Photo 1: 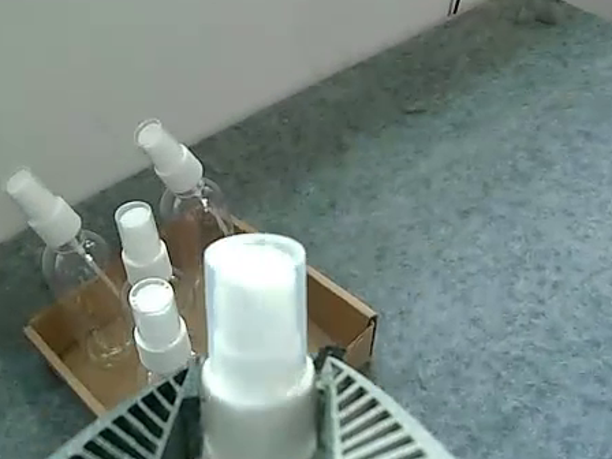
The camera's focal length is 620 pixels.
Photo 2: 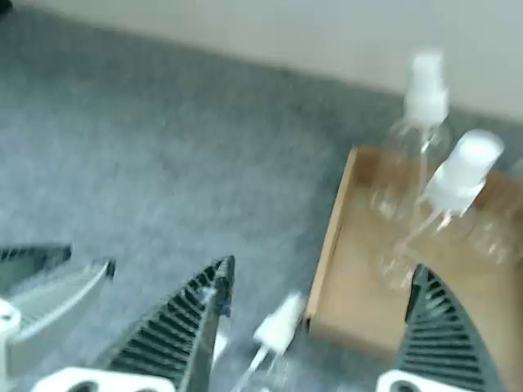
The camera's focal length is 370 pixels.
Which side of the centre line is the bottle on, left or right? right
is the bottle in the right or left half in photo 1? left
